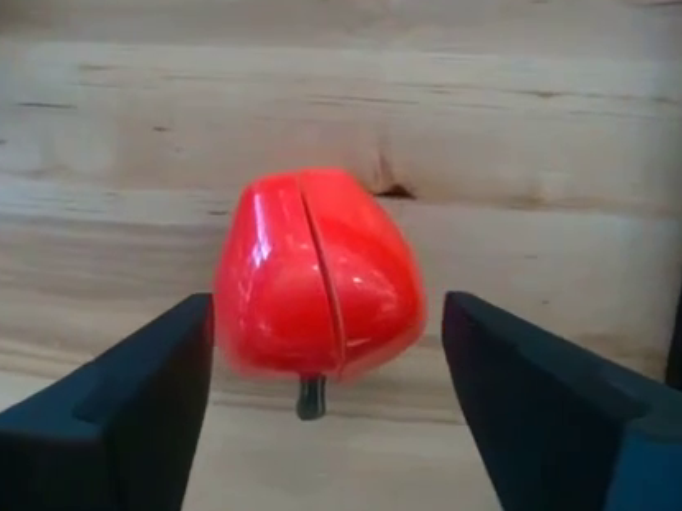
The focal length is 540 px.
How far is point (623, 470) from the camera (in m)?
0.058
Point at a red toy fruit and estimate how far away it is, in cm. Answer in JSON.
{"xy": [321, 294], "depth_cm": 11.9}
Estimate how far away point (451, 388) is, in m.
0.184
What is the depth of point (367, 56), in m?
0.169
